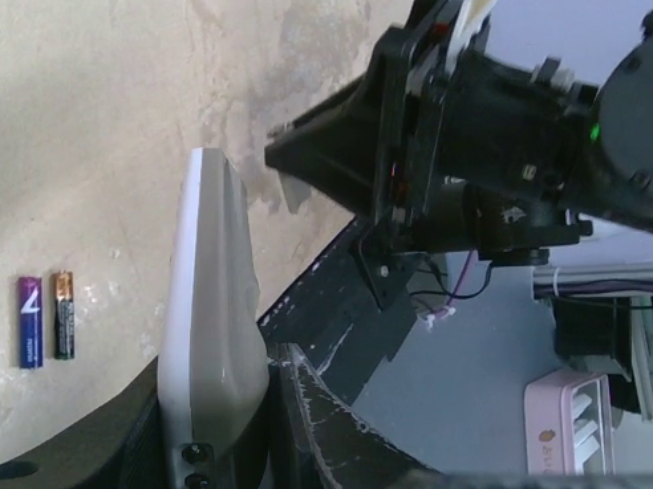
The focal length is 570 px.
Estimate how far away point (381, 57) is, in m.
0.245
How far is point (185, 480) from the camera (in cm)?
11.3
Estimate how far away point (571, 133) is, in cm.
23.8
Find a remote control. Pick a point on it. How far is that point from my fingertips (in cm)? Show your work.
Where the fingertips would meet: pixel (234, 352), depth ≈ 14.8 cm
Remote control: pixel (211, 293), depth ≈ 12.5 cm
Forward = object depth − fingertip depth = 12.5 − 14.8 = -2.3 cm
Right of the fingertips ≈ -0.4 cm
Down from the fingertips ≈ -1.6 cm
Distance = √(forward² + right² + down²) = √((-2.3)² + (-0.4)² + (-1.6)²) = 2.8 cm
